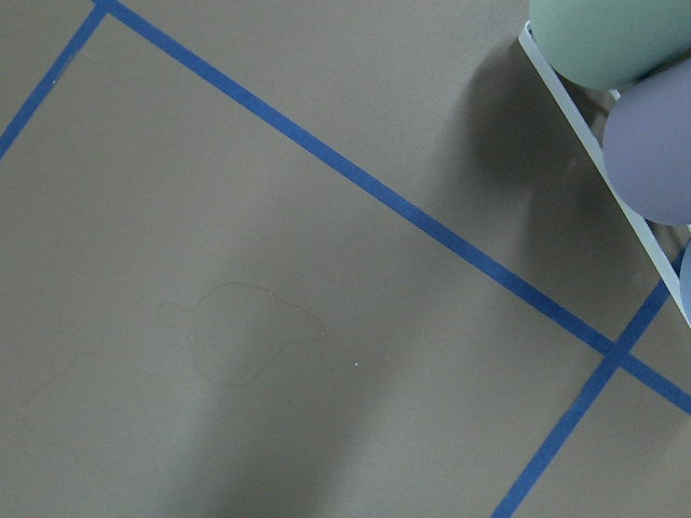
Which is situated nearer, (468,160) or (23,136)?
(468,160)

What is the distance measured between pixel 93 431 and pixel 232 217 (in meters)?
0.16

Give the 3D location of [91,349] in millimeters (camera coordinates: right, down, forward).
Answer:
(-164, 59, 321)

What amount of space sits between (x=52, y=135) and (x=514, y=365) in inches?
13.08

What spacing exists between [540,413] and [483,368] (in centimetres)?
4.3

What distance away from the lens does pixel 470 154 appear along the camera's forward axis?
12.18 inches

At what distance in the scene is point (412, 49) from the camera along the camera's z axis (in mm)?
315

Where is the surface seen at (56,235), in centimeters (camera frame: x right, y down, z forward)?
(-19.0, -1.4, 32.6)

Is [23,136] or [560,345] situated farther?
[23,136]

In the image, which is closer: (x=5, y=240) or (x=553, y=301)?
(x=553, y=301)

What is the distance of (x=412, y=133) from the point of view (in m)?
0.31

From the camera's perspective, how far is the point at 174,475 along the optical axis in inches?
12.33

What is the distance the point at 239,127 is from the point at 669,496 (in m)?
0.34

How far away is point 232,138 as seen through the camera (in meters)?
0.32

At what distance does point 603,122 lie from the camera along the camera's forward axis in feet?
0.99

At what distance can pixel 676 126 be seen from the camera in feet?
0.66

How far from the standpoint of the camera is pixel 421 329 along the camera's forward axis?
0.31 meters

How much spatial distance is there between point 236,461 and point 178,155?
19.8cm

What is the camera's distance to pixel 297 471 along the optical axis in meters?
0.31

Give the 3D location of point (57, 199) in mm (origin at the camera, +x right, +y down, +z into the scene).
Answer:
(-190, -38, 328)

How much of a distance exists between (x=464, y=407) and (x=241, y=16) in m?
0.29
